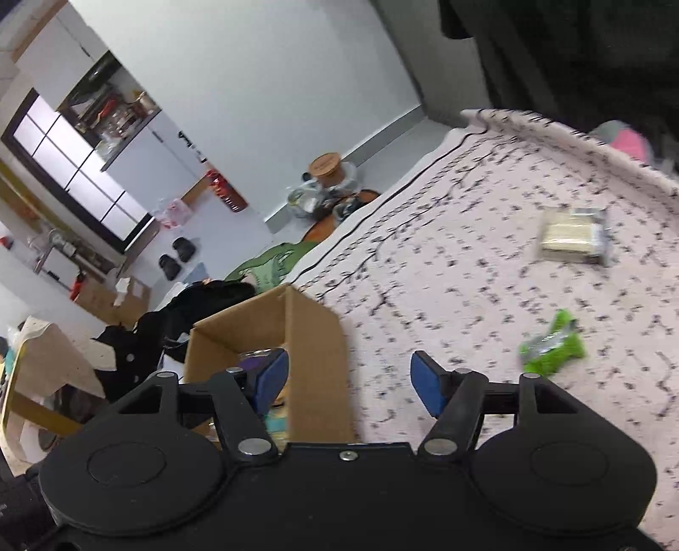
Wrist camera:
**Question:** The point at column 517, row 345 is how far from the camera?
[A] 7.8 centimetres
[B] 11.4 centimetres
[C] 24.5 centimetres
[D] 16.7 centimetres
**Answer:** C

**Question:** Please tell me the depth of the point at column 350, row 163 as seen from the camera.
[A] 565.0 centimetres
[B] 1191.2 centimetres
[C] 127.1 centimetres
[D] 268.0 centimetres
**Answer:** C

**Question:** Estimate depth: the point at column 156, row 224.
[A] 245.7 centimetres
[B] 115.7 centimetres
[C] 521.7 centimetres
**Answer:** A

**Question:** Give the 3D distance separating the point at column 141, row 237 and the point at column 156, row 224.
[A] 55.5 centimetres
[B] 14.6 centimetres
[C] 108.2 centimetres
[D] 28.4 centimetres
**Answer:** D

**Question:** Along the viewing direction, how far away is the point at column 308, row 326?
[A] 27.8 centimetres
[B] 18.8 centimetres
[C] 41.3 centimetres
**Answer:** A

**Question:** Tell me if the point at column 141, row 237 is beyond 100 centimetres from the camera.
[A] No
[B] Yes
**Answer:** B

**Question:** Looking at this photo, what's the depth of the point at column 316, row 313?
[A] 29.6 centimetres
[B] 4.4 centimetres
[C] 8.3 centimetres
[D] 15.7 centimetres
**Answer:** A

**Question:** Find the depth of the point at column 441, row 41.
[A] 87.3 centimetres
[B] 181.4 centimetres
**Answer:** A

